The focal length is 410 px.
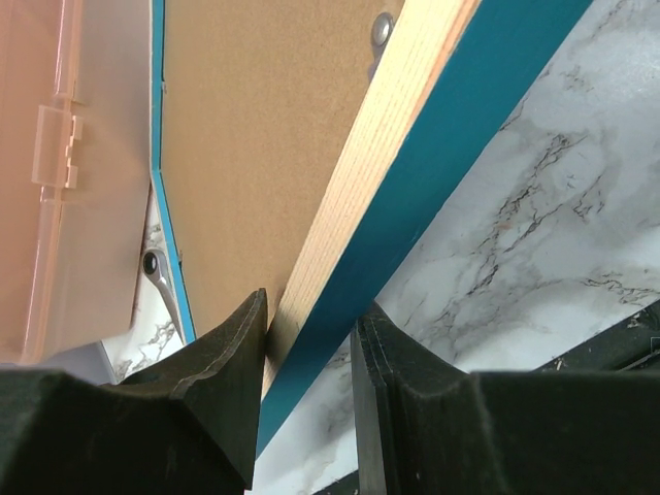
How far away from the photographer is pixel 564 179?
0.267m

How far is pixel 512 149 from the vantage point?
11.13 inches

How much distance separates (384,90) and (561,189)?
242 millimetres

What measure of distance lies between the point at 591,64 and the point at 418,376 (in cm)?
28.1

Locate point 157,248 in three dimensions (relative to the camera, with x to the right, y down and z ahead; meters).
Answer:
(-0.204, -0.005, 0.467)

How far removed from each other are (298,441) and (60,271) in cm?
27.8

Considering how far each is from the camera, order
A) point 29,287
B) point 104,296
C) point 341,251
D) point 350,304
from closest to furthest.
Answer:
point 341,251 < point 350,304 < point 29,287 < point 104,296

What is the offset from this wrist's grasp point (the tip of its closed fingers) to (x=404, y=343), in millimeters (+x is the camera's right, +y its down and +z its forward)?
(23, 3, -55)

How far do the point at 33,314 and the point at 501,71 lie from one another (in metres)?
0.443

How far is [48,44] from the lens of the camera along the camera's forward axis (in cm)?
35.3

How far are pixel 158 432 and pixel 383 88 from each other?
65mm

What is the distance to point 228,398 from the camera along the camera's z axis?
8.4 centimetres

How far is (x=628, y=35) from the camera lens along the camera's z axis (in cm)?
25.1

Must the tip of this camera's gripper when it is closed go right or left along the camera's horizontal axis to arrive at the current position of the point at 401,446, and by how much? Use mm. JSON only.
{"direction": "right", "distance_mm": 17}

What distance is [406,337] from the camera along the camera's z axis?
0.325 ft

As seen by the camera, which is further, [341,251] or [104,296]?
[104,296]

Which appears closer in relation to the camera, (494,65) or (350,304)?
(494,65)

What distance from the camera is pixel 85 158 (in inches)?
15.15

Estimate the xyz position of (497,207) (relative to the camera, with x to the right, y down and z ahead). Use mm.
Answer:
(118, -32, 287)

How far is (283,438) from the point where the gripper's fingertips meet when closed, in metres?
0.279

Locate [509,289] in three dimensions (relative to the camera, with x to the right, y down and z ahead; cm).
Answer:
(12.4, 2.6, 28.3)

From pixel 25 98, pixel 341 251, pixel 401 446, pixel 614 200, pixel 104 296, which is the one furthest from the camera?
pixel 104 296

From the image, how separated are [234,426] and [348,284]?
42 millimetres

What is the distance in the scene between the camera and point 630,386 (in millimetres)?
34

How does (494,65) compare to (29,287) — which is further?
(29,287)

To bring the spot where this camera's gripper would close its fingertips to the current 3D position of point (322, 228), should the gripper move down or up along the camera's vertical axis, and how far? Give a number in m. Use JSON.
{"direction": "up", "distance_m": 0.024}

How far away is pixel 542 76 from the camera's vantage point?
273mm
